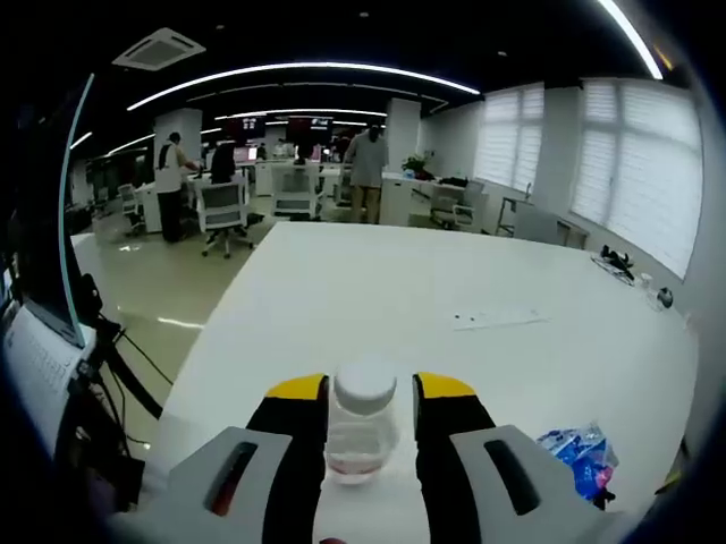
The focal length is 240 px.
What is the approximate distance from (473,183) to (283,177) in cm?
234.6

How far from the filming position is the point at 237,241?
266.4 cm

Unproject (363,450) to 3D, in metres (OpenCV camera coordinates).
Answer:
(-0.005, 0.113, 0.122)

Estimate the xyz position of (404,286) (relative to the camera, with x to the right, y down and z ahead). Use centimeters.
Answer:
(7.7, 3.4, 55.5)

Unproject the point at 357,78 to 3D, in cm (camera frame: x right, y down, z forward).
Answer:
(-26.1, -384.7, 369.6)

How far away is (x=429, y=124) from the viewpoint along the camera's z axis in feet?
18.073

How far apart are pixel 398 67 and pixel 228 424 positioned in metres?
4.514

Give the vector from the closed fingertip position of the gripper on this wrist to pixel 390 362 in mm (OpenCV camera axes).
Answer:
(33, 88, 226)

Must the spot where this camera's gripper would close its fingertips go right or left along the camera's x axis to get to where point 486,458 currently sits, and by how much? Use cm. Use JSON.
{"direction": "right", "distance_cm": 3.4}

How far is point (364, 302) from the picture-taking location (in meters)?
0.485

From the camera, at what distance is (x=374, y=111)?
5053 millimetres

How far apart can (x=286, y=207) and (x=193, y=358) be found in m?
2.279

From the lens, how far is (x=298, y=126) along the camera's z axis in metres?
2.544

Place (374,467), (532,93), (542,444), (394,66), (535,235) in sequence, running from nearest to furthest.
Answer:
1. (374,467)
2. (542,444)
3. (535,235)
4. (532,93)
5. (394,66)

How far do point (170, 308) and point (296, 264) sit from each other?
1.698 meters

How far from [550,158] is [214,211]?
12.722ft

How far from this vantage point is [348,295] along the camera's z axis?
502 mm

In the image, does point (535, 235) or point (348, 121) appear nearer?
point (535, 235)

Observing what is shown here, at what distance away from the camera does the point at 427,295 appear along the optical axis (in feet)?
1.735

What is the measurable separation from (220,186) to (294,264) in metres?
1.733

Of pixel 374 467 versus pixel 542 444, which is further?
pixel 542 444

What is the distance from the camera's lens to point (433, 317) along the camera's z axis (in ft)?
1.502

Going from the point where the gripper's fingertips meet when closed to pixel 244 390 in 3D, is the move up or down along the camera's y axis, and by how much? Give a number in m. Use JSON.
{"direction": "down", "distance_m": 0.112}

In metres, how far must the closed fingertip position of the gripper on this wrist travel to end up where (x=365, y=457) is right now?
0.071

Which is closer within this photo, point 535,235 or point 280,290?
point 280,290

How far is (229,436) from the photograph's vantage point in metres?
0.051

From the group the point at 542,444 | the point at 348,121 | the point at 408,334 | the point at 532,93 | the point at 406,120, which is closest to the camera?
the point at 542,444
